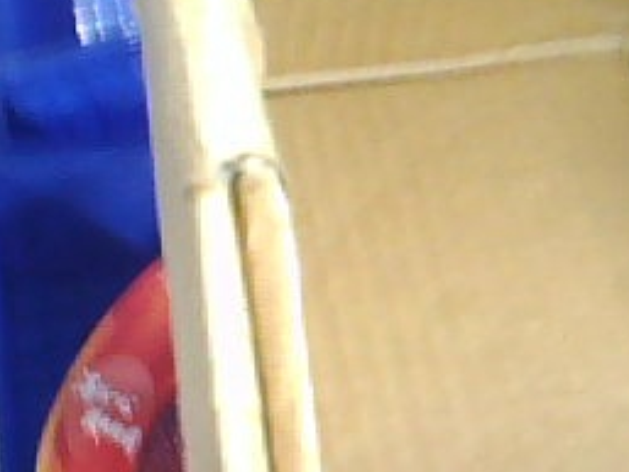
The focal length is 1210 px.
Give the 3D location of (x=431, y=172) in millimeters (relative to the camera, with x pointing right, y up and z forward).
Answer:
(33, 18, 345)

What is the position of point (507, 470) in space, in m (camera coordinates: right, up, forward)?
(0.049, -0.060, 0.308)

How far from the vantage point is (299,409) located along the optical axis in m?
0.10

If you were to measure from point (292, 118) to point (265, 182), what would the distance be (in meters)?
0.24

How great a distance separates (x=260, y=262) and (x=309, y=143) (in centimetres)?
23.9

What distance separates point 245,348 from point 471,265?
23.2 centimetres

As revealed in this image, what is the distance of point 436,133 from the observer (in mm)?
351

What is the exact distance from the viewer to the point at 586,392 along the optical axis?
31.9 centimetres

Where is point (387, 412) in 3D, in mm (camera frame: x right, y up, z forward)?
(19, -46, 312)

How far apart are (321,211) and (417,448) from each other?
72 millimetres

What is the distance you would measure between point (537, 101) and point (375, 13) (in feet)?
0.19

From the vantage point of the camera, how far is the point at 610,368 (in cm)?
32.3

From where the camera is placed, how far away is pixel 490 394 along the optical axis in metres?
0.32

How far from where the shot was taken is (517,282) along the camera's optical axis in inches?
13.03

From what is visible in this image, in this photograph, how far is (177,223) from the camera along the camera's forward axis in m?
0.12

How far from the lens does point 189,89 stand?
118mm

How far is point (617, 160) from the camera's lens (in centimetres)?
35.2

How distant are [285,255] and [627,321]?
236mm
